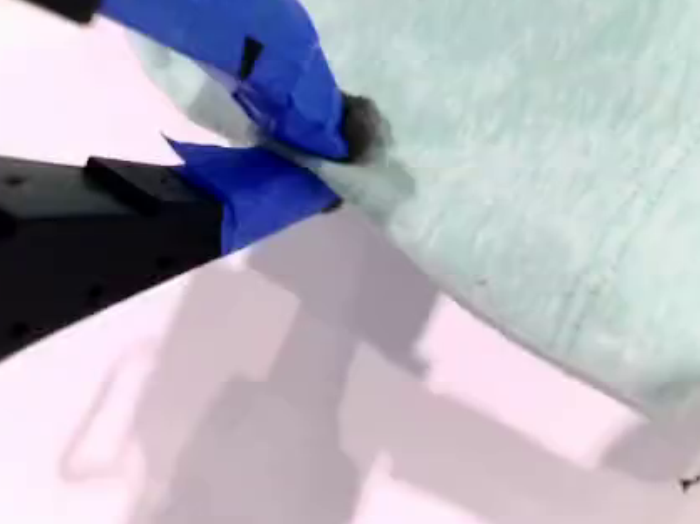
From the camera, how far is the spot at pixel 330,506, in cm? around 13.0 centimeters
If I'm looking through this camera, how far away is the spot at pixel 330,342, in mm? around 133 millimeters
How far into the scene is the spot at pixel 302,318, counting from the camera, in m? around 0.138 meters
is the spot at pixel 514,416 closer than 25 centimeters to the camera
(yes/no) yes
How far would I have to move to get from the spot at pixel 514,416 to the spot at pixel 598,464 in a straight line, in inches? around 0.6 inches
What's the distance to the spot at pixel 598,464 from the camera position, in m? around 0.104 meters
